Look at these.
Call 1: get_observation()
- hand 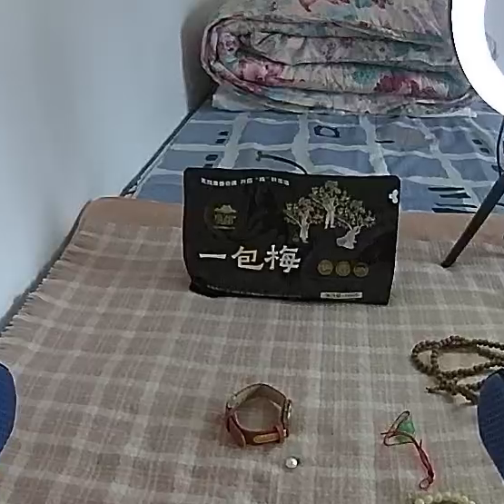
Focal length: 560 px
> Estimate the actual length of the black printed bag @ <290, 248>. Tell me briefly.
Looks like 24 centimeters.
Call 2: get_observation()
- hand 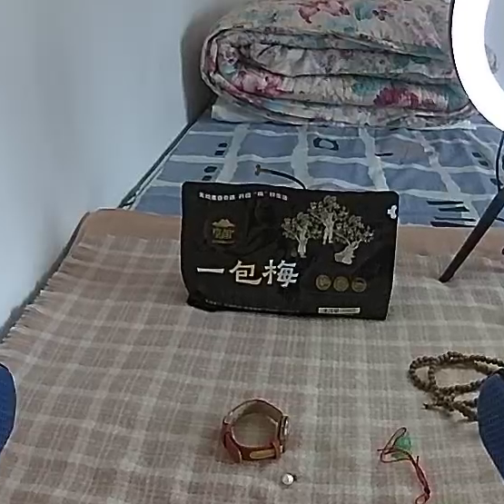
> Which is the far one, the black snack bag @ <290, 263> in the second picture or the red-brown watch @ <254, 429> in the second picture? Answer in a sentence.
The black snack bag is further away.
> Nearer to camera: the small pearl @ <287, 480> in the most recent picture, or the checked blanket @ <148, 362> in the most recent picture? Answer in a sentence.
Pretty sure it's the small pearl.
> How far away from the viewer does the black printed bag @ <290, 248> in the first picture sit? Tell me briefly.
Somewhere near 62 centimeters.
